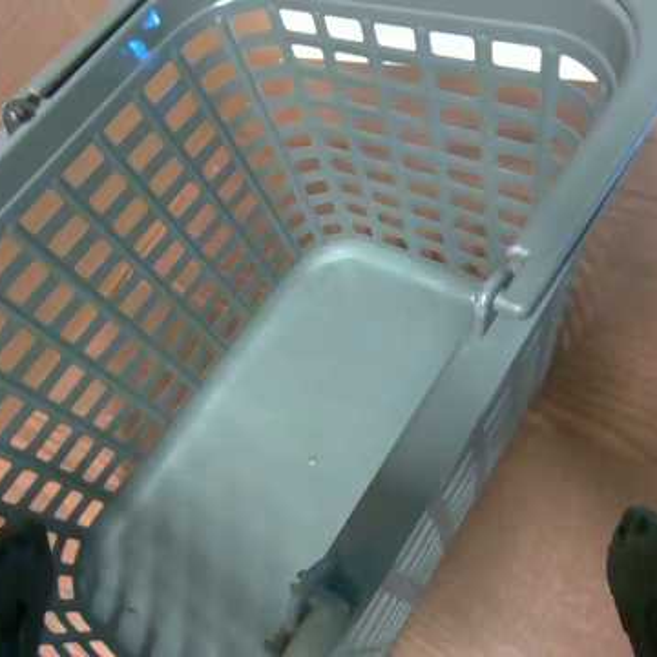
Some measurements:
how far in front of the tool tip is the grey basket at [187, 345], along the approach
Answer:
roughly 34.1 centimetres
The grey basket at [187, 345] — left of the gripper or not?
Answer:
yes
